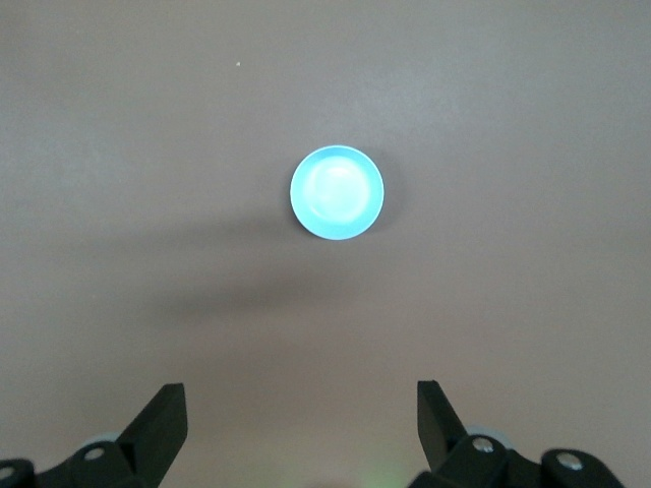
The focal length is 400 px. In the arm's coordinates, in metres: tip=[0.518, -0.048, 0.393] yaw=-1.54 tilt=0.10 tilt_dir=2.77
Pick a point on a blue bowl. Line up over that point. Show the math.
Blue bowl: pixel (336, 193)
Spot straight below the gripper: (327, 231)
Error right in the picture ≈ 0.013 m
Error up in the picture ≈ 0.051 m
Picture right, in the arm's axes = (cos(yaw), sin(yaw)) = (cos(-1.54), sin(-1.54)) = (0.031, -1.000)
Picture up, in the arm's axes = (-sin(yaw), cos(yaw)) = (1.000, 0.031)
Move = error right × picture right + error up × picture up = 0.013 × (0.031, -1.000) + 0.051 × (1.000, 0.031) = (0.051, -0.011) m
Target = tip + move = (0.518, -0.048) + (0.051, -0.011) = (0.569, -0.059) m
Distance to move = √(0.051² + (-0.011)²) = 0.052 m
Lined up before the move (within 0.02 m)? 0.052 ≥ 0.02, so no
